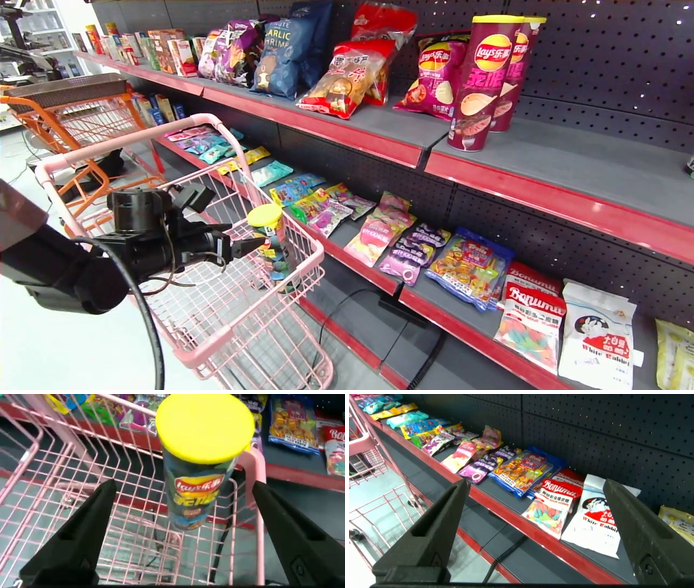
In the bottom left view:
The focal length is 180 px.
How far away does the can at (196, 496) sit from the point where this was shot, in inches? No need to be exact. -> 7
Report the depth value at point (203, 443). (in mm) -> 120
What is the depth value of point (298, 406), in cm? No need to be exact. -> 57
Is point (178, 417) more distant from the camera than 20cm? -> no
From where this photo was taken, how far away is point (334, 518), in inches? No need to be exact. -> 38
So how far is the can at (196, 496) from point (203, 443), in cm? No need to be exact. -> 6
